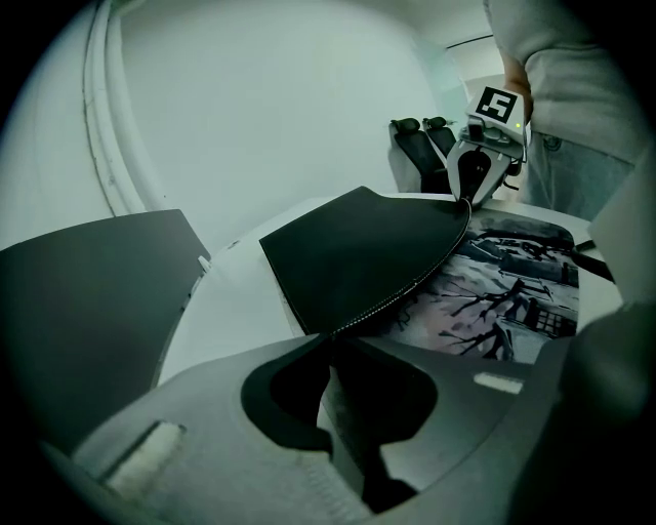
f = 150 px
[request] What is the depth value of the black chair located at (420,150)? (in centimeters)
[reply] Approx. 110.8 centimeters
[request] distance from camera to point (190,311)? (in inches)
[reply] Approx. 10.4 inches
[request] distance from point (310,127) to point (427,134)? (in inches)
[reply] Approx. 55.7 inches
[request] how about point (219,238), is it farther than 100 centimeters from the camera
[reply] Nope
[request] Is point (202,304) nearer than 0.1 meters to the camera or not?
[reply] Nope
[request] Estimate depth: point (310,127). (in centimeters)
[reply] Approx. 80.7 centimeters
